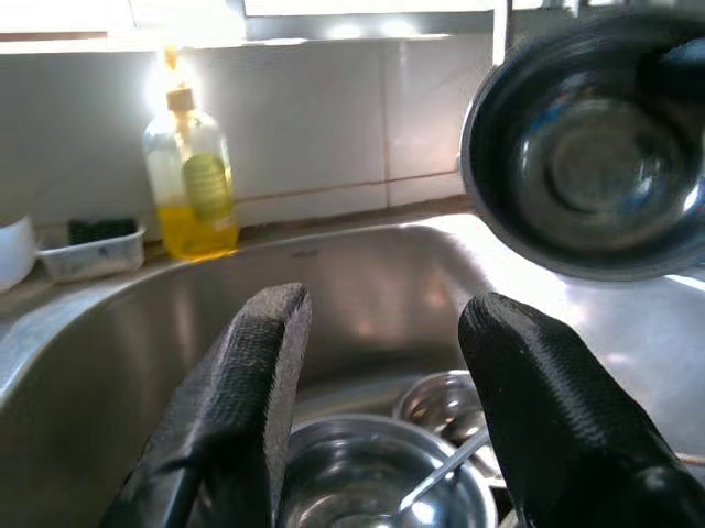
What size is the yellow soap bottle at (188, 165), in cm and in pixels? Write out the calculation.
Real span ~ 19.2 cm
Endpoints: (163, 54), (209, 258)
Apparent span = sqrt((209 - 163)**2 + (258 - 54)**2) = 209 px
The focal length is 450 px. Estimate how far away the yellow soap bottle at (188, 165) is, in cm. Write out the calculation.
Distance from the camera = focal length * real span / apparent span = 450 * 19.2 / 209 = 41.3 cm
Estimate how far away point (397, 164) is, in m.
0.551
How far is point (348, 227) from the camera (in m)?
0.506
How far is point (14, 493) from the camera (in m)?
0.227
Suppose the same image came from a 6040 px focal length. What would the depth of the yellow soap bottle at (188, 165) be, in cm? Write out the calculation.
Distance from the camera = focal length * real span / apparent span = 6040 * 19.2 / 209 = 554.9 cm
